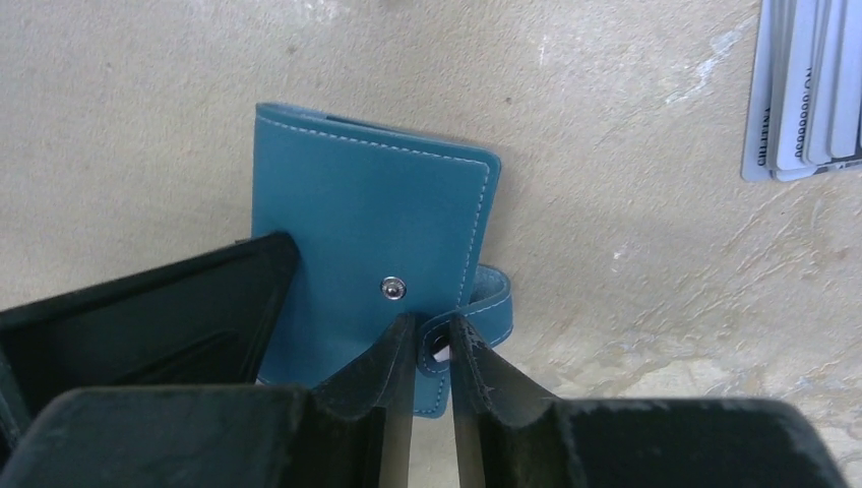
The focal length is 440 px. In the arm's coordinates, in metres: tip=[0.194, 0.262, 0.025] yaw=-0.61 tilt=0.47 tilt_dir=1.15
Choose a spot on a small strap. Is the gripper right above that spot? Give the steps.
Small strap: at (490, 306)
Going straight down, the gripper lands at: (433, 328)
Offset right in the picture ≈ 0.018 m
Offset up in the picture ≈ 0.005 m
Picture right, in the arm's axes = (cos(yaw), sin(yaw)) = (cos(-0.61), sin(-0.61)) = (0.820, -0.573)
Picture up, in the arm's axes = (-sin(yaw), cos(yaw)) = (0.573, 0.820)
Move = offset right × picture right + offset up × picture up = 0.018 × (0.820, -0.573) + 0.005 × (0.573, 0.820) = (0.018, -0.006) m
Target = tip + move = (0.194, 0.262) + (0.018, -0.006) = (0.212, 0.256) m
Length of the move = √(0.018² + (-0.006)²) = 0.019 m
Lined up (within 0.02 m)? 0.019 < 0.02, so yes
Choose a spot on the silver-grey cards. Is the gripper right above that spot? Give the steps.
Silver-grey cards: at (803, 92)
Going straight down, the gripper lands at: (433, 328)
Offset right in the picture ≈ 0.103 m
Offset up in the picture ≈ 0.074 m
Picture right, in the arm's axes = (cos(yaw), sin(yaw)) = (cos(-0.61), sin(-0.61)) = (0.820, -0.573)
Picture up, in the arm's axes = (-sin(yaw), cos(yaw)) = (0.573, 0.820)
Move = offset right × picture right + offset up × picture up = 0.103 × (0.820, -0.573) + 0.074 × (0.573, 0.820) = (0.127, 0.002) m
Target = tip + move = (0.194, 0.262) + (0.127, 0.002) = (0.321, 0.264) m
Length of the move = √(0.127² + 0.002²) = 0.127 m
Lined up (within 0.02 m)? 0.127 ≥ 0.02, so no
